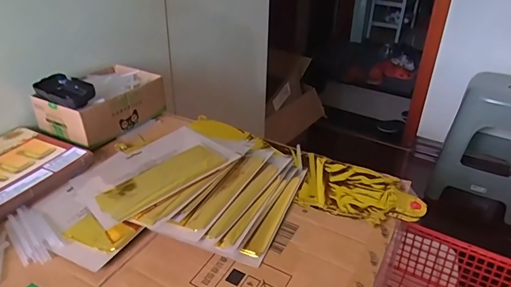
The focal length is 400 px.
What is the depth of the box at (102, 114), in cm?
70.8
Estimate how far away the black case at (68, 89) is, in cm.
63.5
